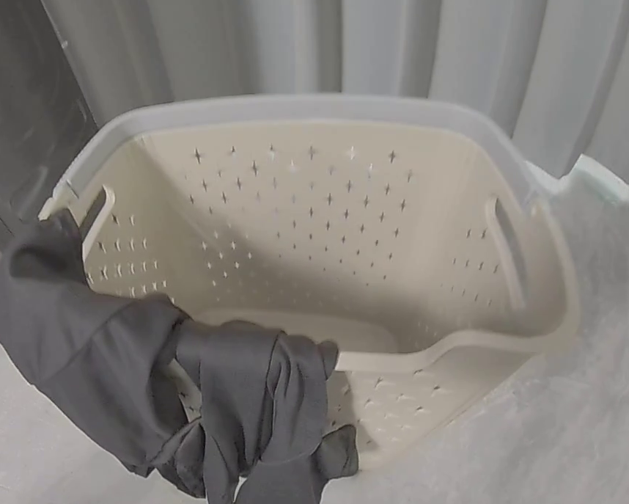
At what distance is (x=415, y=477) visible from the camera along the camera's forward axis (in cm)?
46.8

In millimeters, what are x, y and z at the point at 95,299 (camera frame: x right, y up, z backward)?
(-133, -26, -209)

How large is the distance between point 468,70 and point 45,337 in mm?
840

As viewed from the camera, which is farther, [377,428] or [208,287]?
[208,287]

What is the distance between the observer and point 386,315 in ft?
1.87

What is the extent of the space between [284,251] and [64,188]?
29.1cm

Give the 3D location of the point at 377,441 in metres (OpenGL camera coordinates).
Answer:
(0.072, -0.178, -0.359)

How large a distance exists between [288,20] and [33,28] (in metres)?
0.43

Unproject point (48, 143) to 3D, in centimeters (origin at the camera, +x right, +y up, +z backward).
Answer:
(-38.4, 18.8, -48.7)

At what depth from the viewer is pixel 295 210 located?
0.47 metres

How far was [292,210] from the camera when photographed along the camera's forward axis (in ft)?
1.53

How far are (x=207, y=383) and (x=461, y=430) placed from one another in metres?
0.44

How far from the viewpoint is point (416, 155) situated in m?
0.40

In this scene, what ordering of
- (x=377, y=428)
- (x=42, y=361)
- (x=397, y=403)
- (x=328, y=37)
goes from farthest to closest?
(x=328, y=37), (x=377, y=428), (x=397, y=403), (x=42, y=361)

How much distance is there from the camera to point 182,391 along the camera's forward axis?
0.771 feet

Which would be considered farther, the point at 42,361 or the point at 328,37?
the point at 328,37

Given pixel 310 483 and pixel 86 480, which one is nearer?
pixel 310 483

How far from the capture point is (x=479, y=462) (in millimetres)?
488

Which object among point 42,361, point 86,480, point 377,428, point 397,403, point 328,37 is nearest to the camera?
point 42,361

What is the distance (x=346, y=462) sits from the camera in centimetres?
30.7

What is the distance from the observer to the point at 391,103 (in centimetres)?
37.5

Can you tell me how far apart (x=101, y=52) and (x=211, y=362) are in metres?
0.75

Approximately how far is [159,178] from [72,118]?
30.9 centimetres
